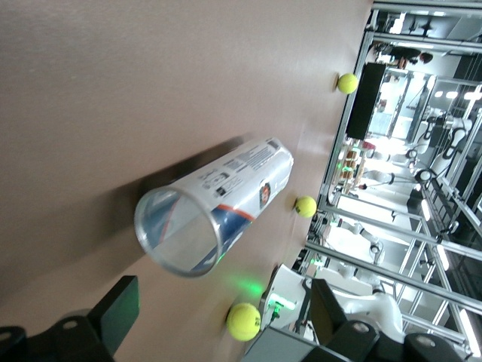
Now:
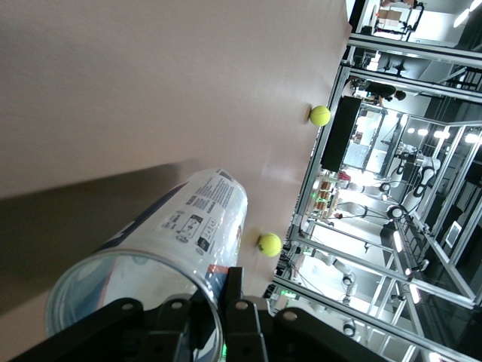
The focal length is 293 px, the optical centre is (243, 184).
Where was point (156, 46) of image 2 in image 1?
[238, 34]
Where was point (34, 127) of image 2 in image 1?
[180, 97]
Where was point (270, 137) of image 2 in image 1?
[306, 106]
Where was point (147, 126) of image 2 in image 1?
[231, 96]
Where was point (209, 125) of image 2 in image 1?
[266, 95]
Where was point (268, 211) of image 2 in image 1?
[303, 176]
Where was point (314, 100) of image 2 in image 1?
[341, 68]
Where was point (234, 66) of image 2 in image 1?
[283, 43]
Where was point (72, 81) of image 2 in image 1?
[198, 64]
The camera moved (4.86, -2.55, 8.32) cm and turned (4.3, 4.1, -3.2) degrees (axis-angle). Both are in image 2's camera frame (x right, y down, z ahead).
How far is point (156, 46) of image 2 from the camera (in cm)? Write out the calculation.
Same point in image 1: (238, 34)
Lens distortion: small
With the camera's turn undone = (238, 34) rotated by (-4.3, -4.1, 3.2) degrees = (225, 60)
Disparity in x = 225 − 156 = 69 px
Pixels from centre = 225 − 243 = -18 px
Depth = (focal length × move right − pixels from centre × move ahead) / disparity = (293 × 4.86 − (-18) × 8.32) / 69 = (1423.98 − (-149.76)) / 69 = 1573.74 / 69 = 22.8 cm
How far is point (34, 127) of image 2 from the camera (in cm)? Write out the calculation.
Same point in image 1: (180, 97)
Lens distortion: small
With the camera's turn undone = (180, 97) rotated by (-4.3, -4.1, 3.2) degrees = (164, 115)
Disparity in x = 164 − 34 = 130 px
Pixels from centre = 164 − 243 = -79 px
Depth = (focal length × move right − pixels from centre × move ahead) / disparity = (293 × 4.86 − (-79) × 8.32) / 130 = (1423.98 − (-657.28)) / 130 = 2081.26 / 130 = 16.0 cm
